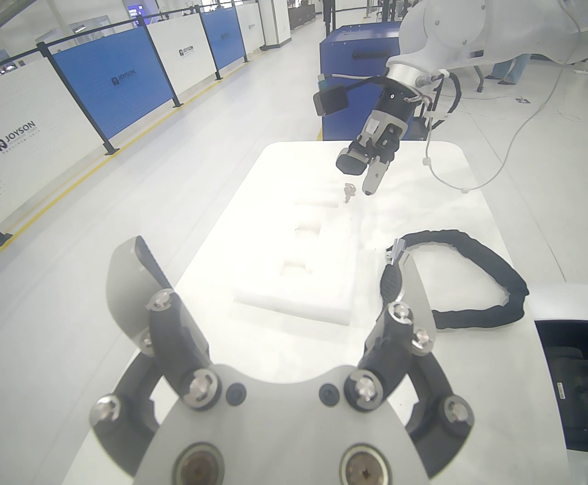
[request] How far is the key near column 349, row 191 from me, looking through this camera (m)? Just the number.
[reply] 0.466
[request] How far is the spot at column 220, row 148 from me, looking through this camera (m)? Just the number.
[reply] 2.121
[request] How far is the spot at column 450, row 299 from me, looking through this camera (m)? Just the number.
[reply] 0.339
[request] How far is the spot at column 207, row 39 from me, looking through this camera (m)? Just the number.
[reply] 3.313
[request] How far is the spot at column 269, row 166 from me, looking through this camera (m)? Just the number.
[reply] 0.666
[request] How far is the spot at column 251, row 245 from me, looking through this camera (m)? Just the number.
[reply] 0.446
